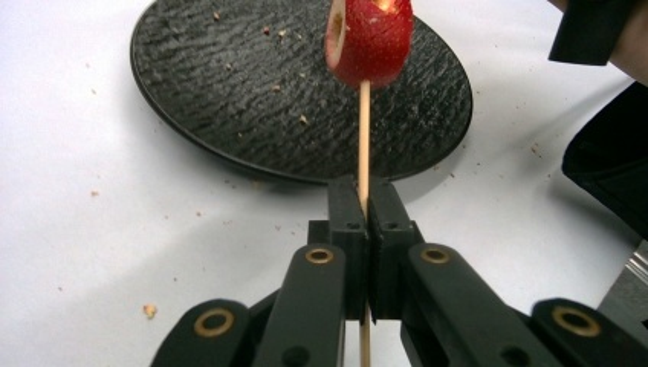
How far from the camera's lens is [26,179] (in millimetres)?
146

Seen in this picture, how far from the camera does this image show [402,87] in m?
0.222

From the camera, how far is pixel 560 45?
0.152m

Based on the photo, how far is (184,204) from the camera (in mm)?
154

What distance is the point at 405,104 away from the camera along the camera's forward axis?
212mm

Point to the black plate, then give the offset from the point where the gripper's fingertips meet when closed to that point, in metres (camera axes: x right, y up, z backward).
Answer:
(230, 84), offset (-0.064, 0.064, -0.077)

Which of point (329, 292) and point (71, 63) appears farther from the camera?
point (71, 63)

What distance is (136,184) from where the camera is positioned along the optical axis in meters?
0.155

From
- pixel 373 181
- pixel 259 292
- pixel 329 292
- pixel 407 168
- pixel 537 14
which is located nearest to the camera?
pixel 329 292

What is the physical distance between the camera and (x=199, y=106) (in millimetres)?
169

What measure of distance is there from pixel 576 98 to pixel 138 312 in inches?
13.75

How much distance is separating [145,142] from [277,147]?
69 mm

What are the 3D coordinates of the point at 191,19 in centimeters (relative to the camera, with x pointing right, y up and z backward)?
(-8.5, 10.5, -21.1)

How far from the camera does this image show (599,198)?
0.618 ft

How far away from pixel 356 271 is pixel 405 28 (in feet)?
0.226

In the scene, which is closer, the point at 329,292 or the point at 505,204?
the point at 329,292

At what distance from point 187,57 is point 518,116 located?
23.5 cm

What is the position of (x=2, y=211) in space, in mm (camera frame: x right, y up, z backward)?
(-133, -12, -136)

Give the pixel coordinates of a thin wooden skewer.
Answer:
(364,130)
